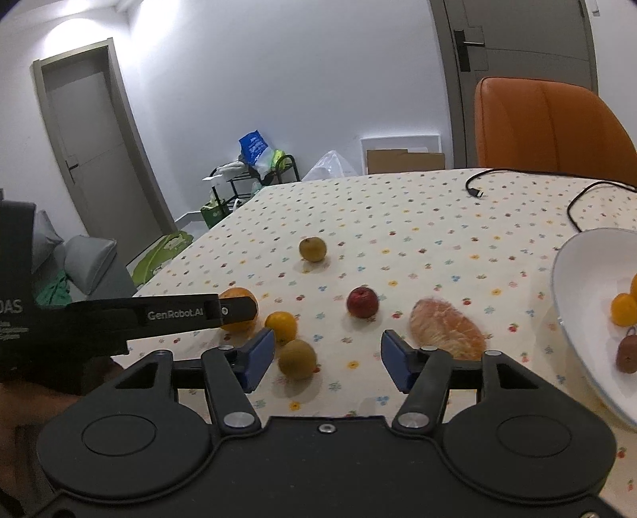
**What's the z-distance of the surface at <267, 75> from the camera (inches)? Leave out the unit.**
62.2

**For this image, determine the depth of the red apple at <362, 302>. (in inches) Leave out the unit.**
8.7

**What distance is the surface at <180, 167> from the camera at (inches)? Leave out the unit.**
92.0

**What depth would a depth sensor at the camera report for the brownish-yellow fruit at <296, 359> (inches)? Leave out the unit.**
7.3

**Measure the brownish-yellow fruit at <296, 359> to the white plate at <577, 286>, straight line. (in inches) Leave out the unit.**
8.4

